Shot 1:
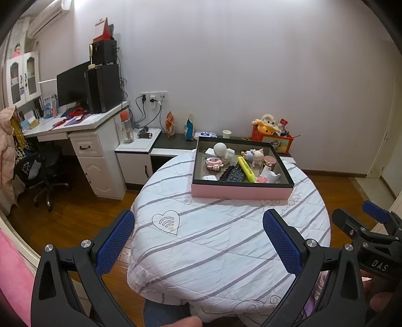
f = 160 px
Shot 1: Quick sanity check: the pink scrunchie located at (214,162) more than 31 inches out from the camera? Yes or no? No.
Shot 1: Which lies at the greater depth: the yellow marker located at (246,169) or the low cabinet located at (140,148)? The low cabinet.
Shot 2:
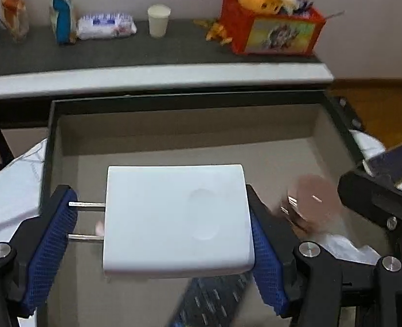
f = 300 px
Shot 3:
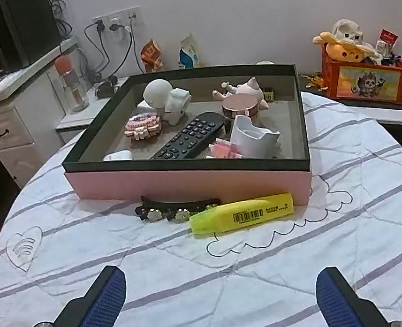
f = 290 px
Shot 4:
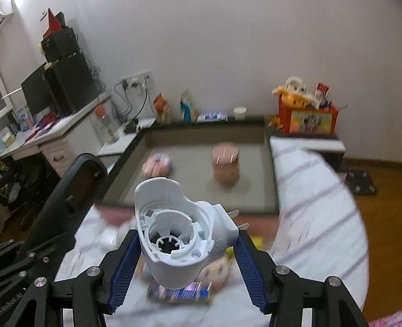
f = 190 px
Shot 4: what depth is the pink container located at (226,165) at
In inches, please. 11.7 inches.
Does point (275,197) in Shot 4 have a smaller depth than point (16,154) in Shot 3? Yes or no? Yes.
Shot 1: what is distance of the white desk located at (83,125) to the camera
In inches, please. 31.7 inches.
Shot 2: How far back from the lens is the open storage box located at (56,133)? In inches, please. 9.4 inches.
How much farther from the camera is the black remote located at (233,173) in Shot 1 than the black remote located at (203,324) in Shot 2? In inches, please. 10.2 inches.
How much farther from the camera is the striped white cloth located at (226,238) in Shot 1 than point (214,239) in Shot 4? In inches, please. 8.2 inches.
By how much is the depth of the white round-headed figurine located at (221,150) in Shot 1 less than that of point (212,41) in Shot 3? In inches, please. 28.4 inches.
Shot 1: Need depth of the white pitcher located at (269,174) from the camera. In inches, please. 16.0 inches.
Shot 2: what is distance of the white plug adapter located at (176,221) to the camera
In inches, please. 3.9 inches.
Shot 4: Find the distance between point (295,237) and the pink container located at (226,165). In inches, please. 5.9 inches.
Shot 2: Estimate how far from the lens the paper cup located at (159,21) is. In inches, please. 34.9 inches.
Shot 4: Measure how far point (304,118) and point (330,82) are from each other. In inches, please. 15.5 inches.
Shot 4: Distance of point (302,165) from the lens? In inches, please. 13.0 inches.
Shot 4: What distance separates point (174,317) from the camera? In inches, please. 6.7 inches.
